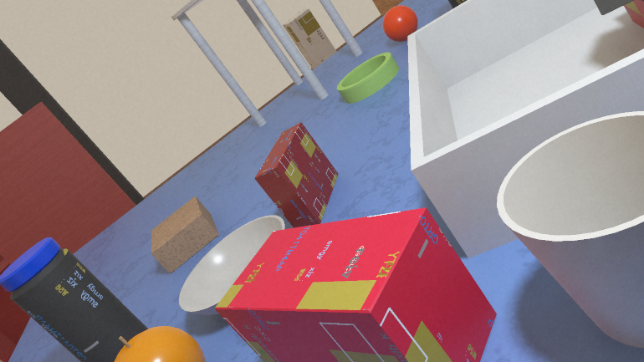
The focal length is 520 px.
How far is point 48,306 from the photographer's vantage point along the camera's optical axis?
46.0 centimetres

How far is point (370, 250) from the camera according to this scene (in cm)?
26.0

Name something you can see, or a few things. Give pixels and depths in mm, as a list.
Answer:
- ball (400, 22): 828 mm
- box (362, 304): 228 mm
- jar (71, 304): 467 mm

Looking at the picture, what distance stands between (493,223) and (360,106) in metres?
0.42

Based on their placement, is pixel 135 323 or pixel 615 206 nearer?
pixel 615 206

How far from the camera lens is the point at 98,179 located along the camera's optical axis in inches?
51.45

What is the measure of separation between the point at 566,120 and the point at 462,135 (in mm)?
189

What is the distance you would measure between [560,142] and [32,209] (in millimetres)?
1317

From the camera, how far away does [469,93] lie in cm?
54.0

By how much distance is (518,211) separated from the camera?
24.3cm

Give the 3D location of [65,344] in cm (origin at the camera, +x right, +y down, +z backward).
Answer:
(-23.7, 15.1, -47.9)

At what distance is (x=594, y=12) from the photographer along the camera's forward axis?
20.45 inches

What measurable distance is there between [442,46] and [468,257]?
0.30 m

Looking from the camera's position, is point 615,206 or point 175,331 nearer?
point 615,206

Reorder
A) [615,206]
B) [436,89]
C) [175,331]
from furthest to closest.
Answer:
1. [436,89]
2. [175,331]
3. [615,206]

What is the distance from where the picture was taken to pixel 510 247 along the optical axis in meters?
0.33

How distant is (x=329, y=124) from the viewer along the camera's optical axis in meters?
0.74

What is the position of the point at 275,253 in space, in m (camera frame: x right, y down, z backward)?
(-0.028, 0.044, -0.319)
